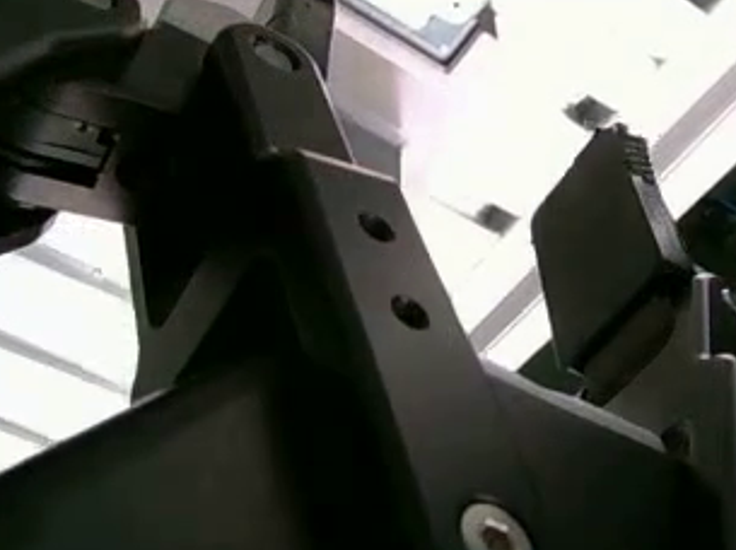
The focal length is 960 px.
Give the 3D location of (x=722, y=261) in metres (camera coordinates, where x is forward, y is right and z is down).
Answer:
(1.292, 0.482, -0.018)

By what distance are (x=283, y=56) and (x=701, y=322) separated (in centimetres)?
6.2

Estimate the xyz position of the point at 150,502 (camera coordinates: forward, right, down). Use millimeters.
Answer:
(68, -15, 16)

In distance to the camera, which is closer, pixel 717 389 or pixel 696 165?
pixel 717 389

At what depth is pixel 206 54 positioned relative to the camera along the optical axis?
0.378 feet

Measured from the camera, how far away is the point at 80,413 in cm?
31.8

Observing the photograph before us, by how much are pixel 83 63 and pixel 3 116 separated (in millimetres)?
10

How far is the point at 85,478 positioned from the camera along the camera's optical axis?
0.067 m

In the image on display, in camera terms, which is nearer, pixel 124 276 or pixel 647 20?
pixel 647 20

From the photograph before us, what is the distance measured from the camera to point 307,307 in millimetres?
85

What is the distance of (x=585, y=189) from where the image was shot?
6.12 inches

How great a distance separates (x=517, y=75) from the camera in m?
0.230

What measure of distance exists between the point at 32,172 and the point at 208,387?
0.127 feet

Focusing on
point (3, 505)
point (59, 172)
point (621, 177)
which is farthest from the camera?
point (621, 177)

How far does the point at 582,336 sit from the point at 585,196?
2.6 centimetres

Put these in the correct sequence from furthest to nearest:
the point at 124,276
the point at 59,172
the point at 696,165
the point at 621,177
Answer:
the point at 124,276 > the point at 696,165 > the point at 621,177 > the point at 59,172

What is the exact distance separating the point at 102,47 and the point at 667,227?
83 mm

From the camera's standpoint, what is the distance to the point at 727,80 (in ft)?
0.762

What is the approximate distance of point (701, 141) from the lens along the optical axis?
24.3 cm

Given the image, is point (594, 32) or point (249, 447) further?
point (594, 32)

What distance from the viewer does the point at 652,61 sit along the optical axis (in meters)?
0.229

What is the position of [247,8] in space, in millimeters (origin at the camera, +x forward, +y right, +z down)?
(215, -27, -60)

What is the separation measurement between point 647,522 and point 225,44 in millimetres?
70
